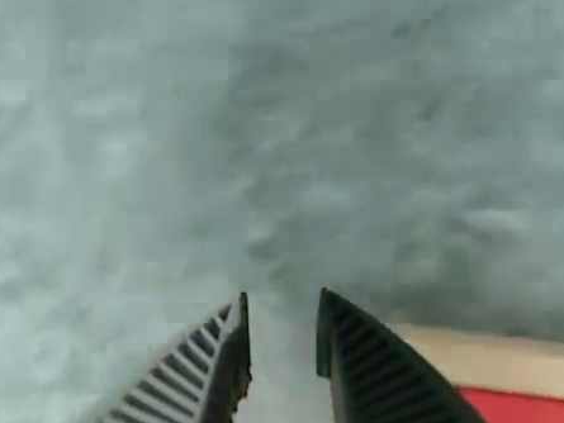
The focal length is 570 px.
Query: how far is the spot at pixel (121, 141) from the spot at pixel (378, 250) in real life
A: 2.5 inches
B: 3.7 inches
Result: A
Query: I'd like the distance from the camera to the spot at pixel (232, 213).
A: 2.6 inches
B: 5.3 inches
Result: B
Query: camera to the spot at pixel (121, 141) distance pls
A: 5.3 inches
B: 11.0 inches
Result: A
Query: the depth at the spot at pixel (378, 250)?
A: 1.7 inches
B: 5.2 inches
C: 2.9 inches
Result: B
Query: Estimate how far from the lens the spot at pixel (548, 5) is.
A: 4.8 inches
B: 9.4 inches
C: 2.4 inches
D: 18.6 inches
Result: A
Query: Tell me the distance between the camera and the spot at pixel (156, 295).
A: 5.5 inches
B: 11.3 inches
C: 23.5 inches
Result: A
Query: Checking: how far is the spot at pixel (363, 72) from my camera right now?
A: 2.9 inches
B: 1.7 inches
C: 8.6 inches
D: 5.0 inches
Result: D
